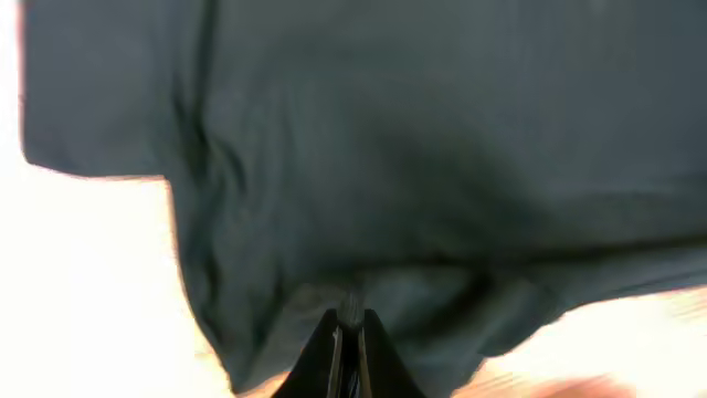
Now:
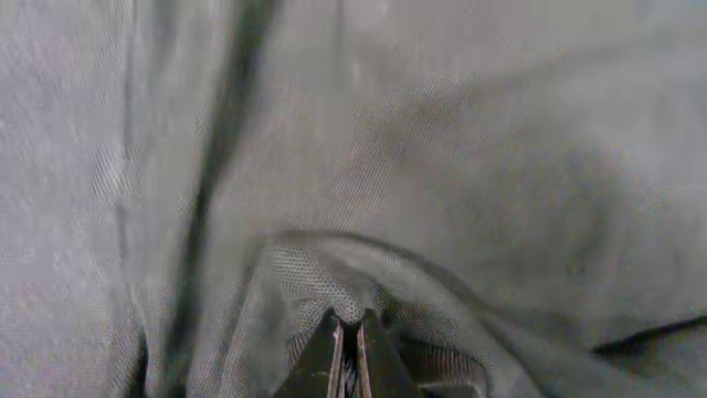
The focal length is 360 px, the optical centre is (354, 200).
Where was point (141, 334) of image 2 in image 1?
[178, 72]
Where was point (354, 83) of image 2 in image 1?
out of view
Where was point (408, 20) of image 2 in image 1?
out of view
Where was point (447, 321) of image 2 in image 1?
[368, 88]
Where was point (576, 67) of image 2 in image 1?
out of view
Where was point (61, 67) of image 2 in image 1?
out of view
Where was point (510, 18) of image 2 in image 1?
out of view
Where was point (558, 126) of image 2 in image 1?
out of view
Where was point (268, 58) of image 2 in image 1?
out of view
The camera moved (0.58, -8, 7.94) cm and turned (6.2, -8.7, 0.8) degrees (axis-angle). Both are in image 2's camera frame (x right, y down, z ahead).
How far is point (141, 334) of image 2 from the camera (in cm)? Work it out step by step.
In image 1: (178, 72)
Lens distortion: small
Without the rotation = (178, 72) rotated by (-6.2, 8.7, -0.8) degrees = (244, 122)
Shift in y = 122 - 334 = -212 px
Pixels from centre = 122 - 200 = -78 px
Depth = (focal length × move down - pixels from centre × move ahead) / shift = (360 × (-8) - (-78) × 7.94) / (-212) = (-2880 - (-619.32)) / (-212) = -2260.68 / (-212) = 10.7 cm
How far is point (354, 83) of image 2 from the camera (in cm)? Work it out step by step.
In image 1: out of view, so can't triangulate
Depth ≈ 11.6 cm
